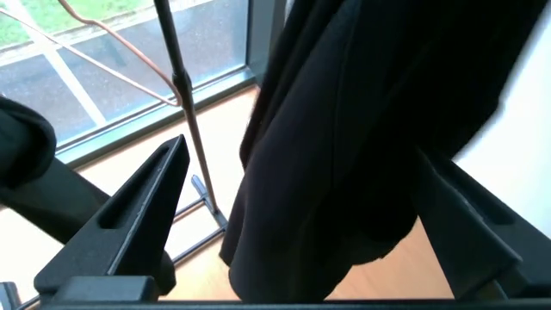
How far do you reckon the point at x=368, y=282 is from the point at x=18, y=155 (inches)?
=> 45.6 inches.
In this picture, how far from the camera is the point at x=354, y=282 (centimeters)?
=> 109.5 centimeters.
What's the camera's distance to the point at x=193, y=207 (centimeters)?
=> 120.7 centimeters.
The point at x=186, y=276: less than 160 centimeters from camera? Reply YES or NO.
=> YES.
